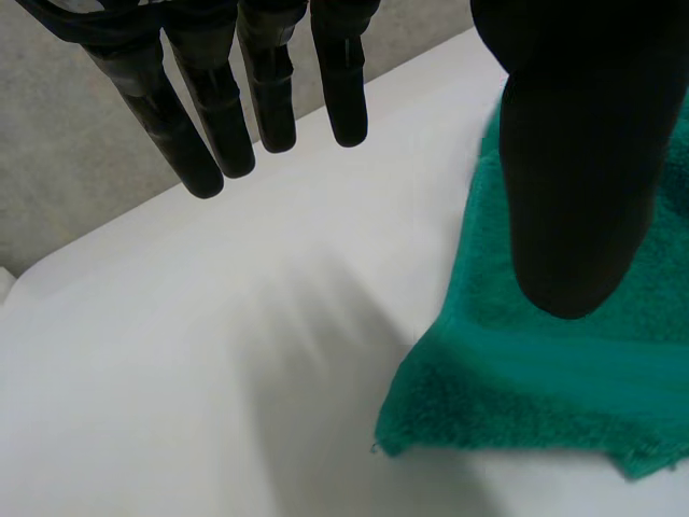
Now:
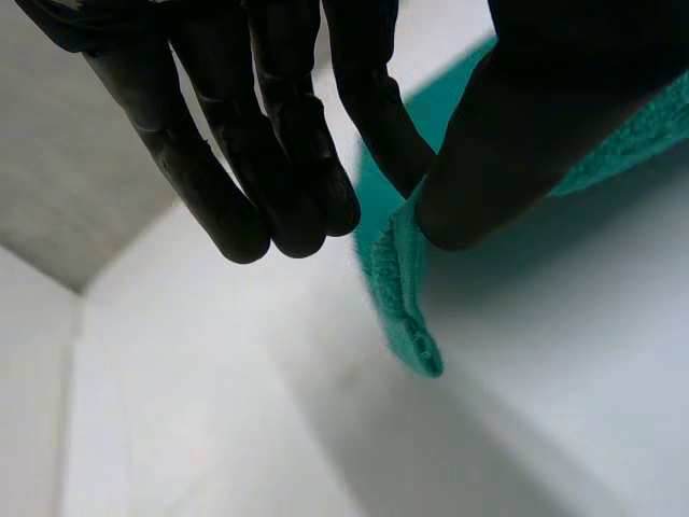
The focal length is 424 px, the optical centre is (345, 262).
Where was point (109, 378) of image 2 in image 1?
out of view
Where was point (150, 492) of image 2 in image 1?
out of view
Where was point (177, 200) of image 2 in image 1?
[155, 194]
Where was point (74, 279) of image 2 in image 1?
[16, 256]
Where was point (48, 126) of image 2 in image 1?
[17, 76]
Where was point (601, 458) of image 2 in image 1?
out of view
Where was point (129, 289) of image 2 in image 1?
[64, 288]
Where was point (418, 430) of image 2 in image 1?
out of view
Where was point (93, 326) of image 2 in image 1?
[6, 324]
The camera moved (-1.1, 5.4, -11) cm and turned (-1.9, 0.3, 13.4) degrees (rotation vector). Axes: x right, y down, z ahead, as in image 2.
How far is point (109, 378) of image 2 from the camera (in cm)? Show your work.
Match in image 1: out of view, so can't triangulate
Estimated depth: about 49.0 cm
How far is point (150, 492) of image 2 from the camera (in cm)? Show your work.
Match in image 1: out of view, so can't triangulate
Estimated depth: about 34.1 cm
